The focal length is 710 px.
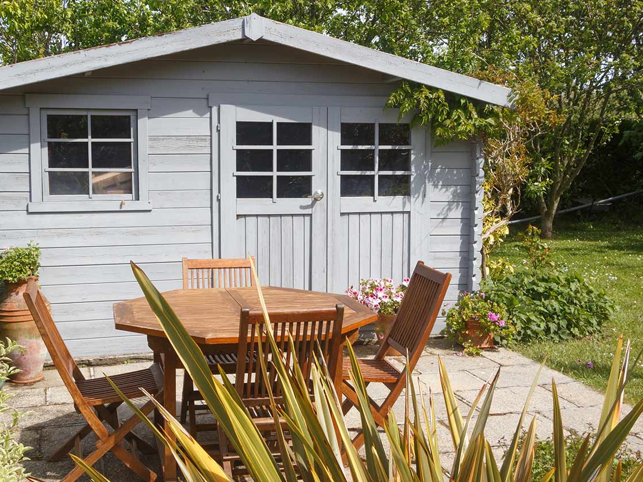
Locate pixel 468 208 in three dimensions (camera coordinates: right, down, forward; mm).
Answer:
(1427, -320, 6928)

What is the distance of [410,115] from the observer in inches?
261

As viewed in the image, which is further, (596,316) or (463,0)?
(463,0)

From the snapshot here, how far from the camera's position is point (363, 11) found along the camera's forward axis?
49.2 feet

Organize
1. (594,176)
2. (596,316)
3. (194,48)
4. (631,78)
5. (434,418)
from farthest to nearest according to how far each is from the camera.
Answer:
(594,176)
(631,78)
(596,316)
(194,48)
(434,418)

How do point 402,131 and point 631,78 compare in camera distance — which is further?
point 631,78

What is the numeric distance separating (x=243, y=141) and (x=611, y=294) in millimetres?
5137

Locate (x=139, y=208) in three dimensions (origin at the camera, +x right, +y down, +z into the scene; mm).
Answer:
(-1561, -281, 6018)

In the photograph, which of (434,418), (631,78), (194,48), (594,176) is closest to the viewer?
(434,418)

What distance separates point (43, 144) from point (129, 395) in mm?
3046

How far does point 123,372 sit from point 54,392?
26.8 inches

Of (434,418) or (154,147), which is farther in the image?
(154,147)

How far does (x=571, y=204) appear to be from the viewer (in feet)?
55.7

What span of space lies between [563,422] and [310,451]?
150 inches

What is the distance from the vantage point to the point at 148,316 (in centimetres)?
365

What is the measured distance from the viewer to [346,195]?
659 centimetres

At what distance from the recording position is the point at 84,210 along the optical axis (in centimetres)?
589

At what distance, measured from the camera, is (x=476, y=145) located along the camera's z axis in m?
6.80

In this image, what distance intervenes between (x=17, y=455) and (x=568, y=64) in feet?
46.4

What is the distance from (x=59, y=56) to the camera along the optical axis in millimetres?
5423

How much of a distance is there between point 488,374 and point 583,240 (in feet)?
29.9

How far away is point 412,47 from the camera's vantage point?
15011 mm

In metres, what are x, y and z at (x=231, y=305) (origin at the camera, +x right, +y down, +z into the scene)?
(-0.51, 0.37, 4.02)
